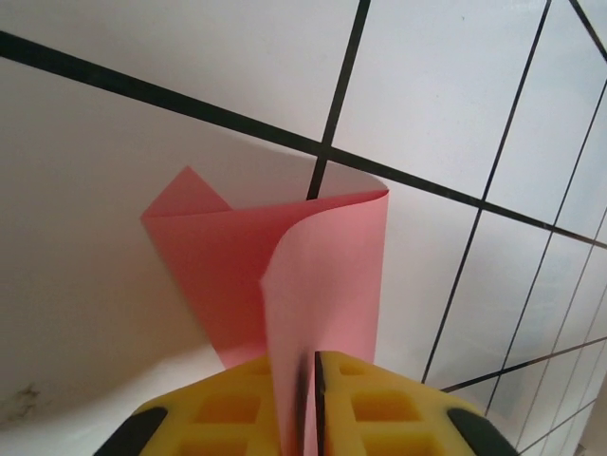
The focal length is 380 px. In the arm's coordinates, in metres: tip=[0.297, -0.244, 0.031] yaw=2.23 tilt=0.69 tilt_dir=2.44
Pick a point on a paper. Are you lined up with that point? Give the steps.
Paper: at (241, 258)
Spot straight below the gripper: (270, 336)
Error right in the image ≈ -0.007 m
Error up in the image ≈ 0.026 m
Image right, in the arm's axes = (cos(yaw), sin(yaw)) = (cos(2.23), sin(2.23)) = (-0.612, 0.790)
Image up, in the arm's axes = (-sin(yaw), cos(yaw)) = (-0.790, -0.612)
Move = error right × image right + error up × image up = -0.007 × (-0.612, 0.790) + 0.026 × (-0.790, -0.612) = (-0.016, -0.021) m
Target = tip + move = (0.297, -0.244) + (-0.016, -0.021) = (0.281, -0.265) m
Length of the move = √((-0.016)² + (-0.021)²) = 0.026 m
Lined up (within 0.02 m)? 0.026 ≥ 0.02, so no
